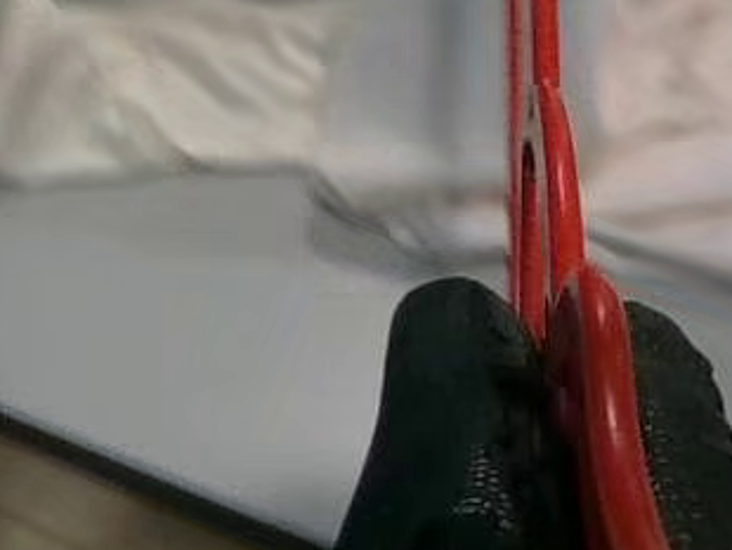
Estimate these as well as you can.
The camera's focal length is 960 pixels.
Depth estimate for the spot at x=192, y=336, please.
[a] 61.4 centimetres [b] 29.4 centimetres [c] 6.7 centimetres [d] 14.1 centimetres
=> b
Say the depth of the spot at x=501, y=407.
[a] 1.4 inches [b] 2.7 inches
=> b
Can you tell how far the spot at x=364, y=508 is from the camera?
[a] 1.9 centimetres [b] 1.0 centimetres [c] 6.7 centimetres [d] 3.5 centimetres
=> c
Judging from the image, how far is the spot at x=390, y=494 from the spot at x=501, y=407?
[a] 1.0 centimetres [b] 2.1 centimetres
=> a
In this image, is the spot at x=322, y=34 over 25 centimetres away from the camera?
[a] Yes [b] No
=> a
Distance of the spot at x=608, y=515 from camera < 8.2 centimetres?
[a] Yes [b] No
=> a
